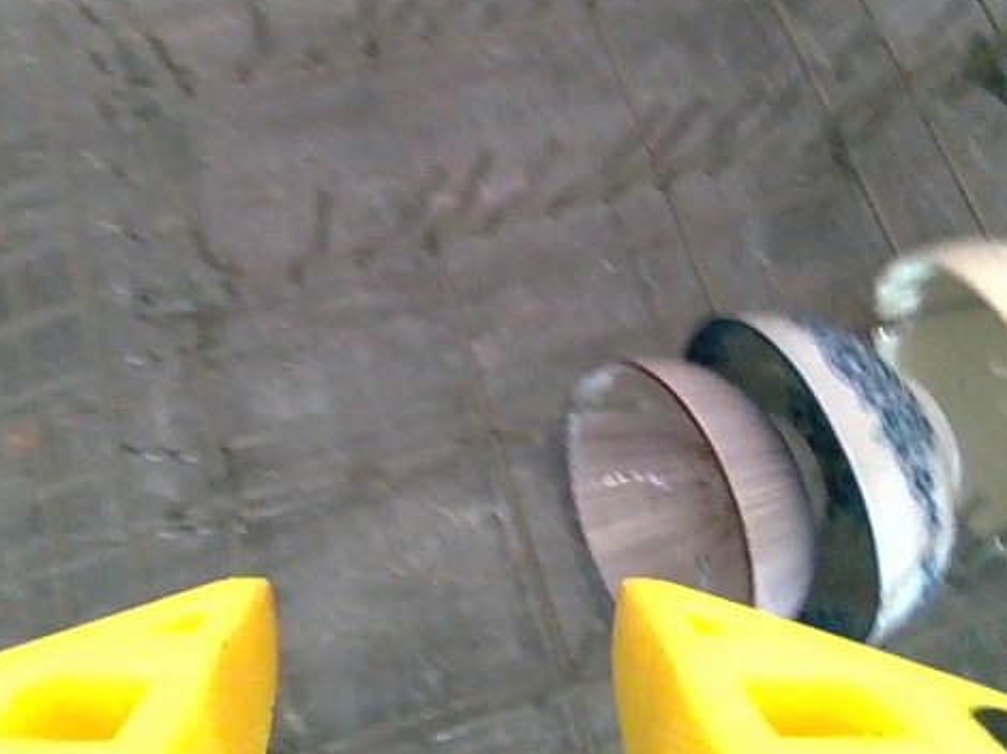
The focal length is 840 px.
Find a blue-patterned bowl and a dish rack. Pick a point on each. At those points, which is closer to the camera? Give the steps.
Blue-patterned bowl: pixel (877, 433), depth: about 23.6 cm
Dish rack: pixel (215, 202), depth: about 40.6 cm
Comparison: 23.6 < 40.6
Closer to the camera: blue-patterned bowl
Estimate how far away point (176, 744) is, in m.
0.062
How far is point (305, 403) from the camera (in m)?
0.374
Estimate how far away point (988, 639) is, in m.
0.350
